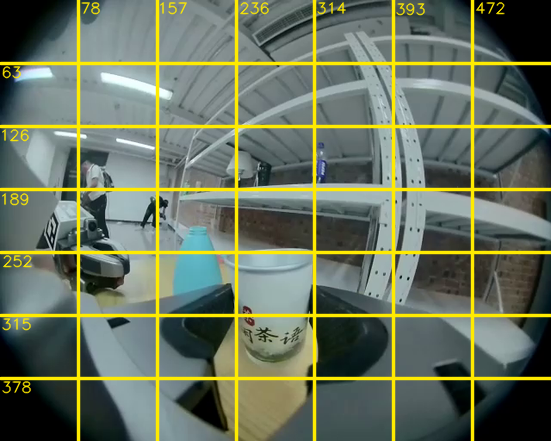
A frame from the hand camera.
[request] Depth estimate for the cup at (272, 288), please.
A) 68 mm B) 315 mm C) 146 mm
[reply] A
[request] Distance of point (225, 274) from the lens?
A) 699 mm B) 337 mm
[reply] B
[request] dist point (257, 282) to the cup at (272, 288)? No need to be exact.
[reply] 9 mm
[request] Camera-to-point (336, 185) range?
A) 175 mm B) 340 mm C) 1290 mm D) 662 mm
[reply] B
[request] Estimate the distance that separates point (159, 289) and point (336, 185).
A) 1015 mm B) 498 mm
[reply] B
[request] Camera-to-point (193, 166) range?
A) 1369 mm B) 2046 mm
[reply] A
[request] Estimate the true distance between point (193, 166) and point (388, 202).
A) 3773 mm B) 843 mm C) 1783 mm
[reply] C
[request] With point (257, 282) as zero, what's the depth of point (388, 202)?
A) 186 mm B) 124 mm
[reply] A
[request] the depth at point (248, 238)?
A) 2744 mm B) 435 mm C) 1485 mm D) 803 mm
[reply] C
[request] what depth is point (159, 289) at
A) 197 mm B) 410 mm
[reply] A
